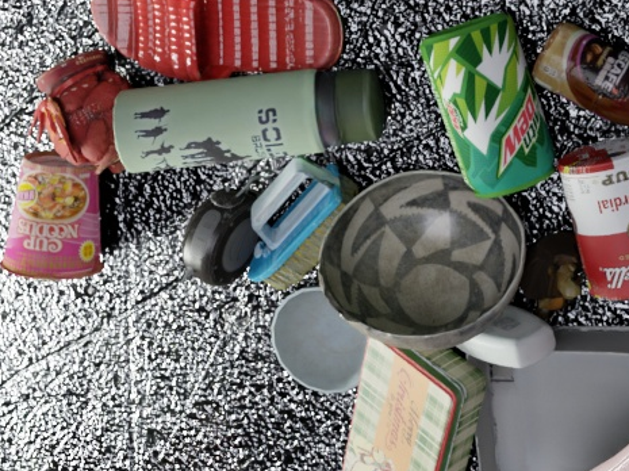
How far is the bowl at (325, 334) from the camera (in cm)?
118.0
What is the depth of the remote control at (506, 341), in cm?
109.2
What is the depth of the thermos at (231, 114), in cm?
111.1
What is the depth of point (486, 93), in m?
1.021
